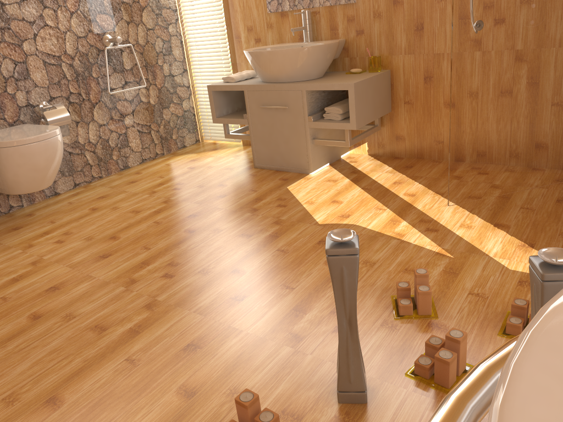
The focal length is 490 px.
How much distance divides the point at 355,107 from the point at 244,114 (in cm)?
84

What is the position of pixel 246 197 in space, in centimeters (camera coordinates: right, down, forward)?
(-20, -8, 286)

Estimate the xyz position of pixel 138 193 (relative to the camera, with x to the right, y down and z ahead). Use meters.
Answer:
(-0.93, -0.12, 3.15)

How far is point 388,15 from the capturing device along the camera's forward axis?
297 cm

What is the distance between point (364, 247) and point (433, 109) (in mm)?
1337

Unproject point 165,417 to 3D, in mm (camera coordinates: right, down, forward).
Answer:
(-312, 558, 1314)

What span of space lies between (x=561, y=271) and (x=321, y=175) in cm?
220

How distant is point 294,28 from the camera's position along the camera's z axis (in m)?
3.14

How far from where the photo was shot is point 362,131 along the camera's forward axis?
3.36 metres

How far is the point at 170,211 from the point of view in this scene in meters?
2.78

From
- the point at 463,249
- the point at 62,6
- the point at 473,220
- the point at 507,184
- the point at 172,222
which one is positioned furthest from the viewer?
the point at 62,6

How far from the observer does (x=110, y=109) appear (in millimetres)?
3507

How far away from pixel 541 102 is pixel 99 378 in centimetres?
220

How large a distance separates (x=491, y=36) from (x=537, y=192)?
84cm

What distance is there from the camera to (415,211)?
2411 mm

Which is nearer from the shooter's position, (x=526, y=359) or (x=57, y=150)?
(x=526, y=359)

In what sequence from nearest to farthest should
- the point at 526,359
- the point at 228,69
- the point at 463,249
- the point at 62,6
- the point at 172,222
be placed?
the point at 526,359, the point at 463,249, the point at 172,222, the point at 62,6, the point at 228,69

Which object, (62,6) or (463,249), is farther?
(62,6)

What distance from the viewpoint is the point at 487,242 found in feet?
6.68

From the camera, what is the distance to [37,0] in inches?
118

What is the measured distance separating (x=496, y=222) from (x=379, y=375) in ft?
3.78

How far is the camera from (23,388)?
1.49 meters
